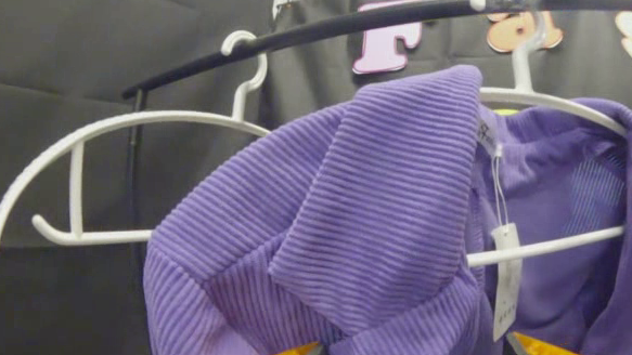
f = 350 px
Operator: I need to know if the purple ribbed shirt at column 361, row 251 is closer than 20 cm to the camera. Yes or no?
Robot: Yes.
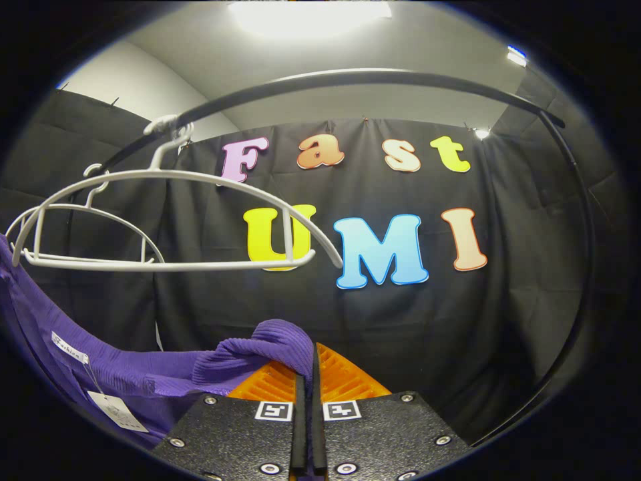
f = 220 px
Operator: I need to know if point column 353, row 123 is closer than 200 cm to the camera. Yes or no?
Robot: Yes.
